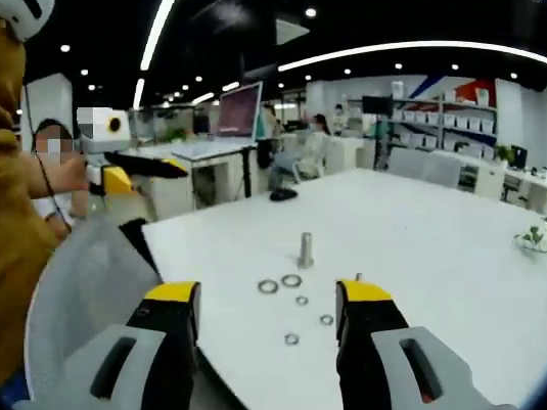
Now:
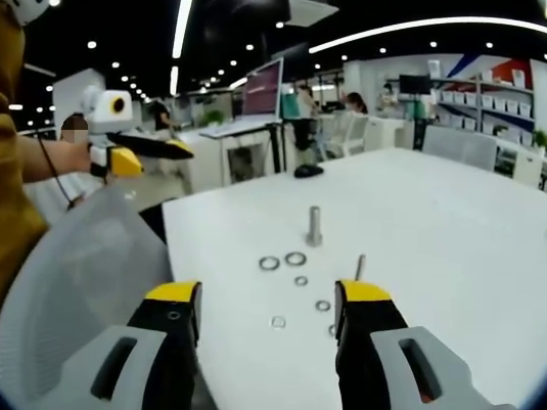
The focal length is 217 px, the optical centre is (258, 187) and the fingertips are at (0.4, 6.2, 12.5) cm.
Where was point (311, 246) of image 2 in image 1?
[303, 269]
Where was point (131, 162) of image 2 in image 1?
[122, 180]
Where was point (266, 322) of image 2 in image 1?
[273, 341]
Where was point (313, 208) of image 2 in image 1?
[304, 234]
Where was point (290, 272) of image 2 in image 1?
[289, 293]
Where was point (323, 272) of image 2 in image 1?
[319, 291]
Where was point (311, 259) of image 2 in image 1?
[305, 280]
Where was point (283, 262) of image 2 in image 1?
[281, 284]
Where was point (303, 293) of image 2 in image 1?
[304, 312]
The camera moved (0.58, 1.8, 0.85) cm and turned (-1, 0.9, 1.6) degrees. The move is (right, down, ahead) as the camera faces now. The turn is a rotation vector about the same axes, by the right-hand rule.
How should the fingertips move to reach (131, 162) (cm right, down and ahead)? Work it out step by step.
In image 1: (122, 180)
Lens distortion: too large to triangulate
Depth ≈ 18.7 cm
Right of the camera ≈ -12.5 cm
Down from the camera ≈ -2.5 cm
From the fingertips = (right, down, depth) - fingertips = (-12.5, -2.5, 18.7) - (0.4, 6.2, 12.5) = (-12.9, -8.7, 6.2) cm
If I closed now, would that point be between the fingertips? no
